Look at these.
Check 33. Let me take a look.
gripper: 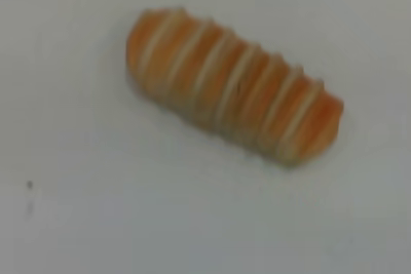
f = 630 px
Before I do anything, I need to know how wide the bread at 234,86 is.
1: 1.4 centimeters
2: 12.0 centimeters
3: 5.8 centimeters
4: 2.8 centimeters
3
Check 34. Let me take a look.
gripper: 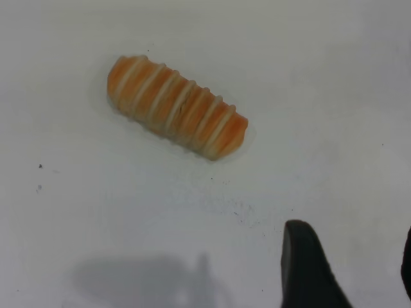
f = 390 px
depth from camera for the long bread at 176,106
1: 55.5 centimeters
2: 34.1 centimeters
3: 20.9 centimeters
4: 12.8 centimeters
2
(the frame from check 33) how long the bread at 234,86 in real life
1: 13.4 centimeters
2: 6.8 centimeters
1
